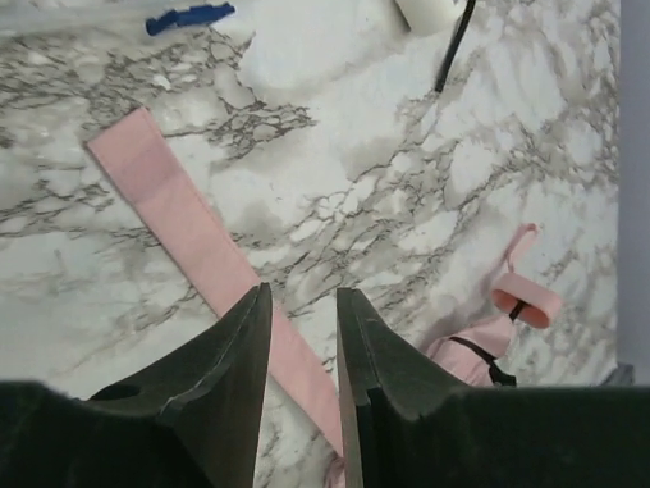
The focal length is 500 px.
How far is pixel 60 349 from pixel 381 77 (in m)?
0.238

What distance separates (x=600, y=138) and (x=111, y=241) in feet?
1.974

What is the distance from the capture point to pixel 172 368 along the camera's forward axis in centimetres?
8.6

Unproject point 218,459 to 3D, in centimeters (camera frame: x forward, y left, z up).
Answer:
(7.5, 1.6, -3.2)

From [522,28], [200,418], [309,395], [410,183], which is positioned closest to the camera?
[200,418]

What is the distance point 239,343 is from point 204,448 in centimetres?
3.2

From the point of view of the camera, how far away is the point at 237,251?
253 millimetres

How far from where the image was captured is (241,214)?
0.253 metres

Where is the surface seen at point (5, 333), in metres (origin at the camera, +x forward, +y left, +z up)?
(0.185, 0.118, -0.033)

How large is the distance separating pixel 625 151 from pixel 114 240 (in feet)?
2.295

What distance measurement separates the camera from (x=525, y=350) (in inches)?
19.76

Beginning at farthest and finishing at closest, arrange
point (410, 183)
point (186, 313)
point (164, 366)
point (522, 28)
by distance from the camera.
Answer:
point (522, 28) > point (410, 183) > point (186, 313) > point (164, 366)

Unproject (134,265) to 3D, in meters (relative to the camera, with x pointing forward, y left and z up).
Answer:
(0.217, 0.082, -0.009)

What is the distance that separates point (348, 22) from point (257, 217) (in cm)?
13.1

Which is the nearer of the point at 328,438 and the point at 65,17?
the point at 65,17

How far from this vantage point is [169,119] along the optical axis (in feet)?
0.729

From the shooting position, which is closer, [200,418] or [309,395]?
[200,418]

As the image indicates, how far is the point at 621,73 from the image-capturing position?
661 millimetres

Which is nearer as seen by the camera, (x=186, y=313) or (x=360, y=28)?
(x=186, y=313)

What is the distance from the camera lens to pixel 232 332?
10.4 centimetres

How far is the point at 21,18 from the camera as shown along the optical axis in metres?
0.179

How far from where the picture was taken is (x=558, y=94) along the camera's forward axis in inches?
20.15
